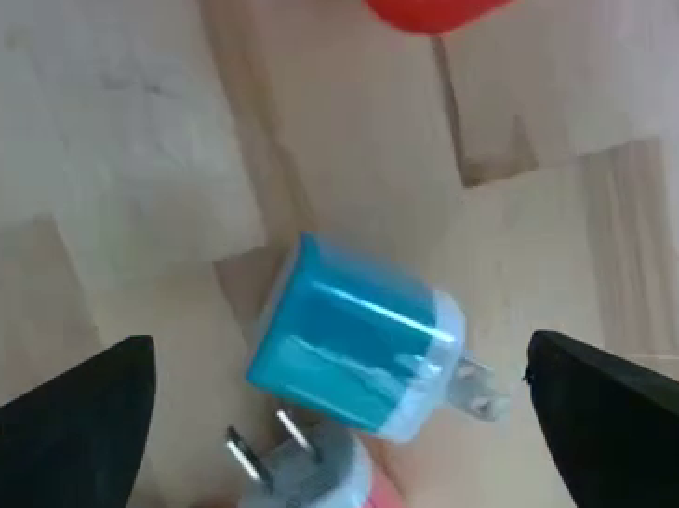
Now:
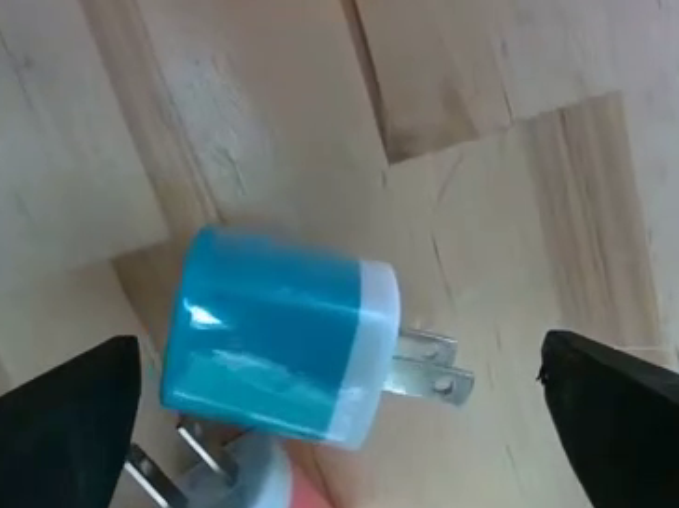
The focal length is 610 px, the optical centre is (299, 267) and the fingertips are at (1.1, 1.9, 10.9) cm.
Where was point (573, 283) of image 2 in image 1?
[613, 298]
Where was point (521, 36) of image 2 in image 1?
[583, 89]
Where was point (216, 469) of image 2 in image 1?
[307, 448]
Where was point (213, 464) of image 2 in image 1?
[304, 443]
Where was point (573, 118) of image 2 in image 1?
[621, 156]
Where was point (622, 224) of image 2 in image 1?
[657, 245]
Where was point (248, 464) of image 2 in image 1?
[330, 445]
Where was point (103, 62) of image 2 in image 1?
[223, 92]
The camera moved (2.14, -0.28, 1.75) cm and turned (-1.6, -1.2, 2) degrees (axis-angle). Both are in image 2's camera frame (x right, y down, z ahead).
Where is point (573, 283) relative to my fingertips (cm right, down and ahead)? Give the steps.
Same point in image 1: (613, 298)
Lens distortion: small
With the camera's turn undone = (613, 298) rotated by (1.6, 1.2, -2) degrees = (630, 270)
Shift in x = 630 − 573 = 57 px
Pixels from centre = 630 − 299 = 331 px
Depth = (focal length × move right − pixels from centre × move ahead) / shift = (610 × 2.14 − 331 × 1.75) / 57 = (1305.4 − 579.25) / 57 = 726.15 / 57 = 12.7 cm
Right of the camera = (x − centre x) × depth / focal length = (573 − 299) × 12.7 / 610 = 5.7 cm
Down from the camera = (y − centre y) × depth / focal length = (283 − 267) × 12.7 / 610 = 0.3 cm
From the fingertips = (right, down, depth) − fingertips = (5.7, 0.3, 12.7) − (1.1, 1.9, 10.9) = (4.6, -1.6, 1.8) cm
Would closing now pinch that exact spot? no
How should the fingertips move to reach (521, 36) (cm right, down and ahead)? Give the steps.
Same point in image 1: (583, 89)
Lens distortion: small
With the camera's turn undone = (583, 89) rotated by (1.6, 1.2, -2) degrees = (594, 58)
Shift in x = 594 − 521 = 73 px
Pixels from centre = 594 − 299 = 295 px
Depth = (focal length × move right − pixels from centre × move ahead) / shift = (610 × 2.14 − 295 × 1.75) / 73 = (1305.4 − 516.25) / 73 = 789.15 / 73 = 10.8 cm
Right of the camera = (x − centre x) × depth / focal length = (521 − 299) × 10.8 / 610 = 3.9 cm
Down from the camera = (y − centre y) × depth / focal length = (36 − 267) × 10.8 / 610 = -4.1 cm
From the fingertips = (right, down, depth) − fingertips = (3.9, -4.1, 10.8) − (1.1, 1.9, 10.9) = (2.8, -6.0, -0.1) cm
Would closing now pinch that exact spot? no
